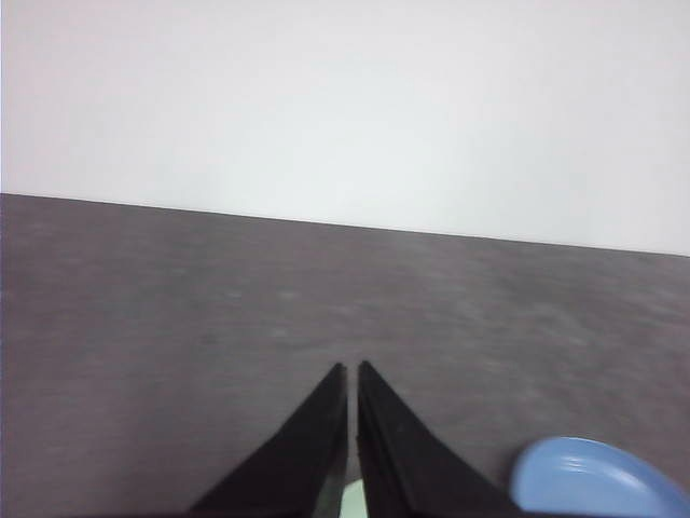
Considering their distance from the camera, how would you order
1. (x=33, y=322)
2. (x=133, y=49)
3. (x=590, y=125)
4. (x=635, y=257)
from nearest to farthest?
(x=33, y=322)
(x=133, y=49)
(x=590, y=125)
(x=635, y=257)

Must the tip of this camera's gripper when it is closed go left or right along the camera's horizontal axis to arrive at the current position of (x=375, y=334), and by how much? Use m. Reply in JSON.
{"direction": "right", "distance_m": 0.027}

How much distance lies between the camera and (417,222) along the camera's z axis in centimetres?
86.3

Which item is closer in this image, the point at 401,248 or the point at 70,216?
the point at 70,216

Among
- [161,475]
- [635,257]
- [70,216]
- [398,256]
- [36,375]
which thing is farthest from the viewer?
[635,257]

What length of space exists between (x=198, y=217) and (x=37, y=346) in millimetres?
315

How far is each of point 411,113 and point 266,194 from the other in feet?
0.83

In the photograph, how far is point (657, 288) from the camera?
0.93 metres

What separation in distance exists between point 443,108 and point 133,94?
1.448 ft

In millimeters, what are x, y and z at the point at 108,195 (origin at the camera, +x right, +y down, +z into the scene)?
(-348, -91, 700)

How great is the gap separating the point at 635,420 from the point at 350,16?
0.62 metres

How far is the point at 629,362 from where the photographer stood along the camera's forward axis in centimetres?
69.4

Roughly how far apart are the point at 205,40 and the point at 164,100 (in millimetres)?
96

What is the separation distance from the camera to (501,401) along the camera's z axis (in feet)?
1.84

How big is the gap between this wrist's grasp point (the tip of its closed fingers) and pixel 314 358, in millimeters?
429

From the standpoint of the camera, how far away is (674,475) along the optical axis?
0.53 m

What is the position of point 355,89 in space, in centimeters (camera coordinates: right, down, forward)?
(0.3, -24.6, 70.6)

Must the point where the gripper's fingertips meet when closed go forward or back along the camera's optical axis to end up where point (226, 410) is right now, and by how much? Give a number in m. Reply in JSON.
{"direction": "forward", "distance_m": 0.334}

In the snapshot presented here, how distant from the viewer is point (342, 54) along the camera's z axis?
0.68m

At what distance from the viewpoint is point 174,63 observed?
628 mm

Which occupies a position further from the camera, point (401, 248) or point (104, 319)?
point (401, 248)

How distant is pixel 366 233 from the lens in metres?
0.82

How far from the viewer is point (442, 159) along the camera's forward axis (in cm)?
80.4

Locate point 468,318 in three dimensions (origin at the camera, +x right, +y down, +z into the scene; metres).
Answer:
(0.161, 0.083, 0.684)

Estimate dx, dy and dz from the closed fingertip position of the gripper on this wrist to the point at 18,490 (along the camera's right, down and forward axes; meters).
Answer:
(-0.244, 0.138, 0.231)

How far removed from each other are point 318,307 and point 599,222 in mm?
651

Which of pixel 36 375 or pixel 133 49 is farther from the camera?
pixel 133 49
